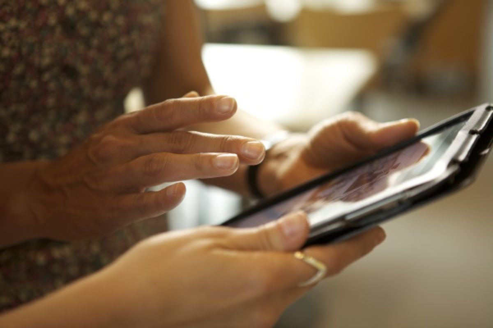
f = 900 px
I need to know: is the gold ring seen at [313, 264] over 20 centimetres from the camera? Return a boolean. True
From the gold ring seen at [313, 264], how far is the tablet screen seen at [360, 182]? 9.0 centimetres
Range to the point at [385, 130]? 64.3 centimetres
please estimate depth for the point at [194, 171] 49.0 centimetres
